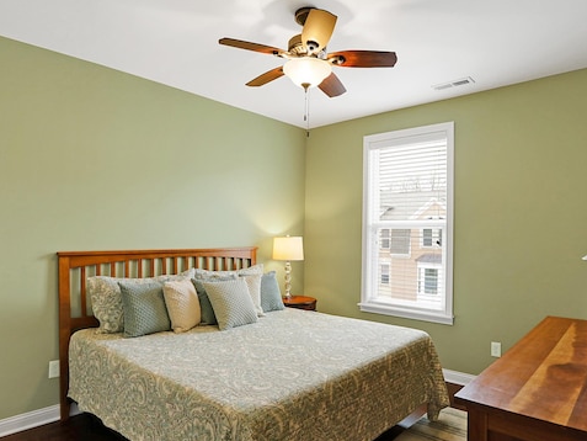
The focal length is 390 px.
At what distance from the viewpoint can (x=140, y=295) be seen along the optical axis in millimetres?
2782

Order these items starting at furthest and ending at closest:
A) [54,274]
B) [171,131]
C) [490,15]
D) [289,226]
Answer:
[289,226], [171,131], [54,274], [490,15]

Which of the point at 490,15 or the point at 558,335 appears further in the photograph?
the point at 490,15

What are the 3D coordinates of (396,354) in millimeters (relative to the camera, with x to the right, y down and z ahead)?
(654, 847, 2453)

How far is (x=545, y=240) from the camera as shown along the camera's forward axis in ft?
10.4

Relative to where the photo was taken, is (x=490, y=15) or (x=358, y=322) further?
(x=358, y=322)

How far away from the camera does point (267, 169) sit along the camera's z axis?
175 inches

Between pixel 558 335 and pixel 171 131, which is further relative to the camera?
pixel 171 131

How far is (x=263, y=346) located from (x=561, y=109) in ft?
9.56

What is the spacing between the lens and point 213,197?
12.8 feet

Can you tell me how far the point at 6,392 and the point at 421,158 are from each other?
12.8 ft

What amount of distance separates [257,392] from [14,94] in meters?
2.55

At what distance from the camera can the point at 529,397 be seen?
1202mm

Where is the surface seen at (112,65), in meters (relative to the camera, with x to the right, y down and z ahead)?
(-1.41, -1.20, 3.12)

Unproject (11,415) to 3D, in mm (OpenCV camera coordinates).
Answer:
(-1909, 1323, 2606)

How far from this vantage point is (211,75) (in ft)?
10.8

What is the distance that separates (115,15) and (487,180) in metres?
3.11

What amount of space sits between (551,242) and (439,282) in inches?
39.7

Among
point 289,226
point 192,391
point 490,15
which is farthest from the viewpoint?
point 289,226

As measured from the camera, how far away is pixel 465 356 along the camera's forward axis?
11.6 ft

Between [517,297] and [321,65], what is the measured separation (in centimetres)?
253

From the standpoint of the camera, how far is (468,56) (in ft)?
9.40

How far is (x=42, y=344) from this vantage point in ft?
9.04
